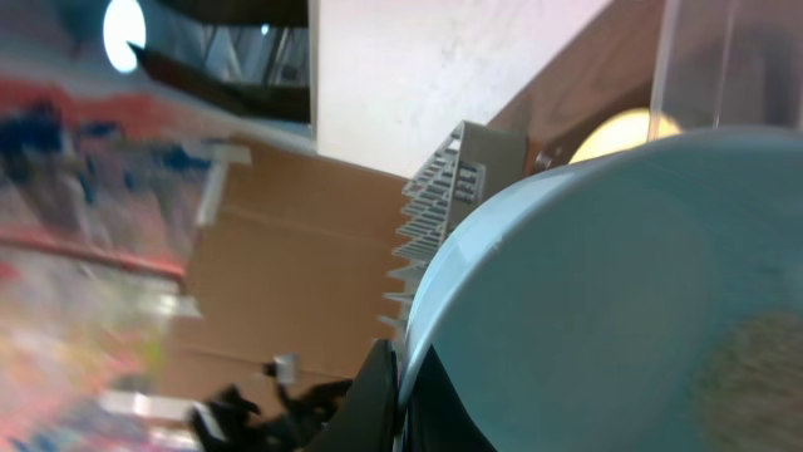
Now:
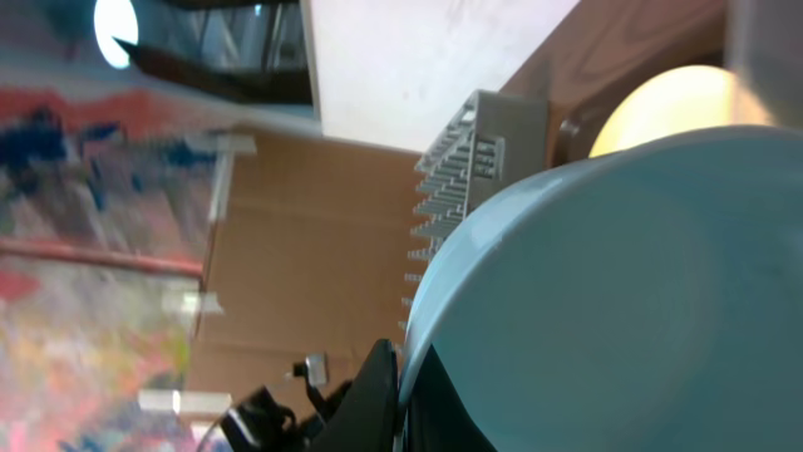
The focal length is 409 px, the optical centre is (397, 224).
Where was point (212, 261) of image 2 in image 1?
[195, 265]
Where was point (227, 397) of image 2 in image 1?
[189, 402]
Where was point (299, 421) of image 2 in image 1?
[266, 419]
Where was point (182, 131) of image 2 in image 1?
[180, 136]
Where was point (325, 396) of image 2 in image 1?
[294, 395]
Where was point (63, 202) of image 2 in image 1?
[52, 194]
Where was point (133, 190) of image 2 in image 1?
[125, 188]
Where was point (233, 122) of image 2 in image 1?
[231, 132]
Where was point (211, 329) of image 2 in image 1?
[185, 333]
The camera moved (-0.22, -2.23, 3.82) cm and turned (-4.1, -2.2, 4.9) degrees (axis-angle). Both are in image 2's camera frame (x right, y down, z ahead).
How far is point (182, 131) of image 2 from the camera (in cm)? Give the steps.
Match in image 1: (180, 136)
Lens distortion: small
Corrected for the turn = (180, 136) rotated by (4.1, 2.2, -4.9) degrees = (189, 125)
Shift in x = 189 - 182 = 7 px, too small to triangulate
Estimated depth ≈ 110.9 cm
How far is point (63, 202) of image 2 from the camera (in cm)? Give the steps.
Match in image 1: (52, 194)
Lens distortion: small
Corrected for the turn = (52, 194) rotated by (4.1, 2.2, -4.9) degrees = (74, 194)
Shift in x = 74 - 63 = 11 px
Pixels from centre = 74 - 397 = -323 px
Depth = (focal length · move right - pixels from centre · move ahead) / shift = (409 · (-0.22) - (-323) · 3.82) / 11 = (-89.98 - (-1233.86)) / 11 = 1143.88 / 11 = 104.0 cm
